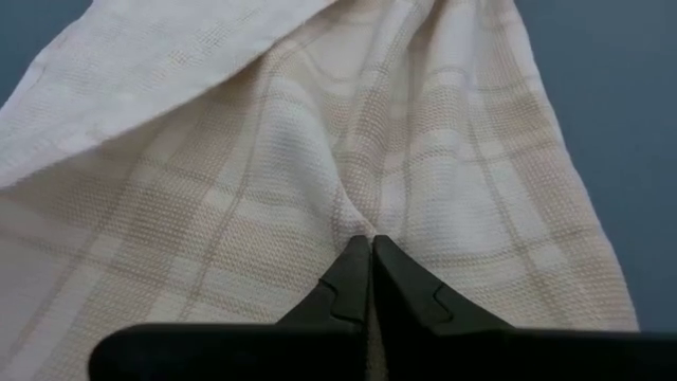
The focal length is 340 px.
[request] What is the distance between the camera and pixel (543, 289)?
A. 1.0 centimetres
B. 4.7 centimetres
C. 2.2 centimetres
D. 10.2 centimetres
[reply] D. 10.2 centimetres
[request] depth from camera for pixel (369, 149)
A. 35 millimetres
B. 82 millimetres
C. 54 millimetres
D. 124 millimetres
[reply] D. 124 millimetres
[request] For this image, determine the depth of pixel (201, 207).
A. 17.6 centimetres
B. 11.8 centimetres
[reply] B. 11.8 centimetres
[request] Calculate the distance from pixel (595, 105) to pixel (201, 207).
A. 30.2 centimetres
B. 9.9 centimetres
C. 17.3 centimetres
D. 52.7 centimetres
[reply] C. 17.3 centimetres
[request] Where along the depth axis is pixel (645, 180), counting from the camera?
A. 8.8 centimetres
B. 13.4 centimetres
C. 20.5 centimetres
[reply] B. 13.4 centimetres
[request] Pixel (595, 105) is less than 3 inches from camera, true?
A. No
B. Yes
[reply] A. No
